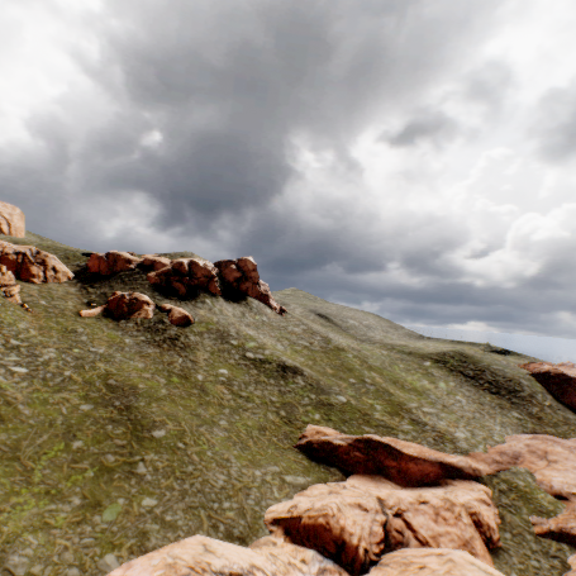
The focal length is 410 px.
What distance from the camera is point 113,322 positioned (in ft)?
170

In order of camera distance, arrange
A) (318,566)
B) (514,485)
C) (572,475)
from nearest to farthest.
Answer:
1. (318,566)
2. (514,485)
3. (572,475)

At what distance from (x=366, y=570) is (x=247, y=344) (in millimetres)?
32725

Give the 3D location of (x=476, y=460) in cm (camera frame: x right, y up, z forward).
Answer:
(1926, -1791, 4243)

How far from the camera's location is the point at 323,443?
38357 mm

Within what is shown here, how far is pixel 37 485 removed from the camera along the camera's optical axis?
25.3 metres

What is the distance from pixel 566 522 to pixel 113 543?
36098mm

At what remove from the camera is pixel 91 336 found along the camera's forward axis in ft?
154

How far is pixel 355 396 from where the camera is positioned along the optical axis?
166 ft

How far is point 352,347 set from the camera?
225 ft

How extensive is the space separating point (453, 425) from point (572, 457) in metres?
12.6

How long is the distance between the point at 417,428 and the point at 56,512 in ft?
121

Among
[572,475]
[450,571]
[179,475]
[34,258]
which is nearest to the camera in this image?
[450,571]

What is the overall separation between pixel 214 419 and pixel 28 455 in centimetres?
1551

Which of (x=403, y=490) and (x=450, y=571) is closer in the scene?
(x=450, y=571)

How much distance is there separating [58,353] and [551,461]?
180ft

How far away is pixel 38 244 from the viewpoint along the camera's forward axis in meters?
75.5

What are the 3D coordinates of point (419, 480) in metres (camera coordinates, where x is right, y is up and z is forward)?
(11.89, -17.73, 37.30)

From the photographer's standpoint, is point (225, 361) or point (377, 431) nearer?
point (377, 431)

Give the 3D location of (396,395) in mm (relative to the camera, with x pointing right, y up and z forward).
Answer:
(14145, -14407, 53867)

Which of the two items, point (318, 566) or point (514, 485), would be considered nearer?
point (318, 566)

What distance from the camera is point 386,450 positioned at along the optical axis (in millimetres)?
37981

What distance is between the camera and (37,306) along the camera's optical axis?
4845 cm
